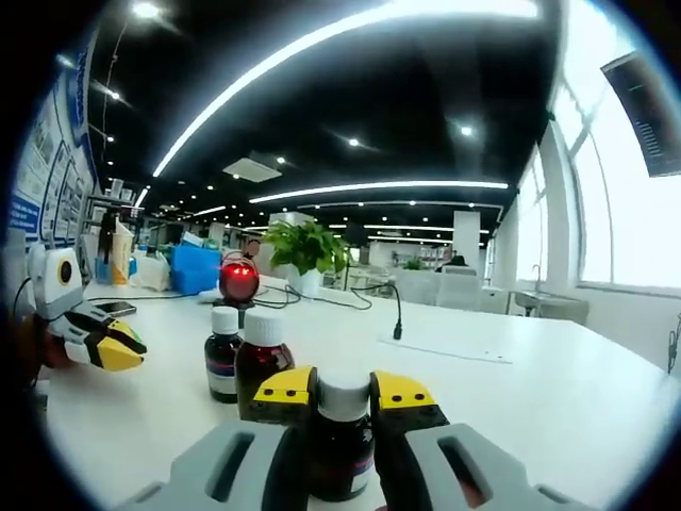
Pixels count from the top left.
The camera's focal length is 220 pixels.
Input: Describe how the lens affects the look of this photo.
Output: The wide-angle lens bends straight lines into curves and leaves dark, rounded corners.
Input: Could you estimate how far the potted plant at (303, 245) is from the camera, in meters?
Output: 0.86 m.
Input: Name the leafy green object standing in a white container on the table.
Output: a potted plant
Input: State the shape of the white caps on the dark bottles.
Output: short cylinders
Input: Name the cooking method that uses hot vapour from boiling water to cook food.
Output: steaming
